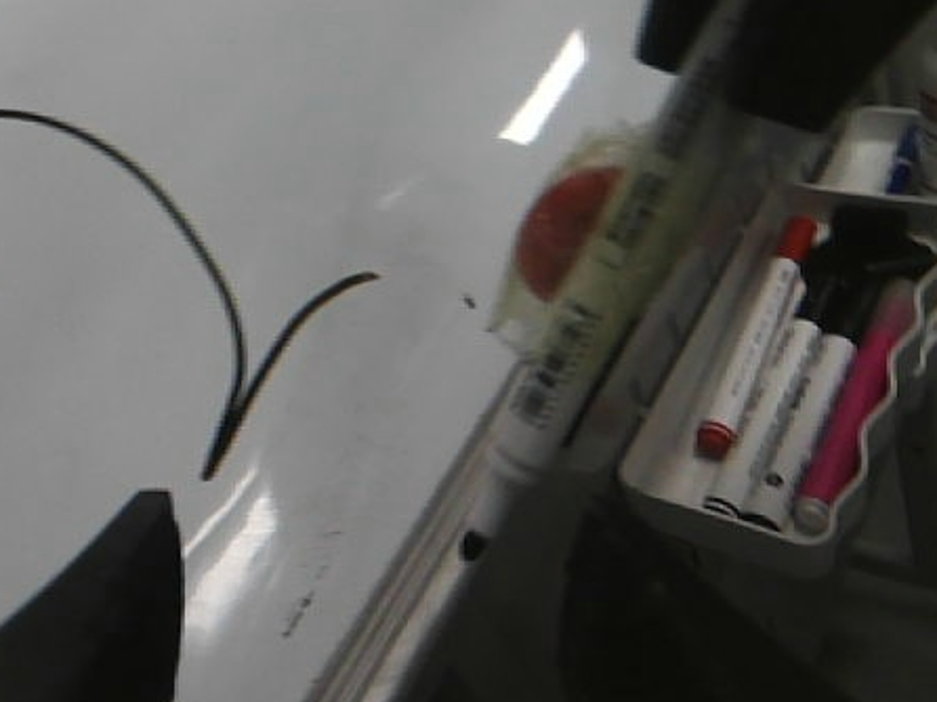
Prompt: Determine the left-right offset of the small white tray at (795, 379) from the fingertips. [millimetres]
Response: 181 millimetres right.

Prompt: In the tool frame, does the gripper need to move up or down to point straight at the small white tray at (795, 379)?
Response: Down.

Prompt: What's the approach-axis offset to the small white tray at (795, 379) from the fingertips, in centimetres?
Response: 29.4 centimetres.

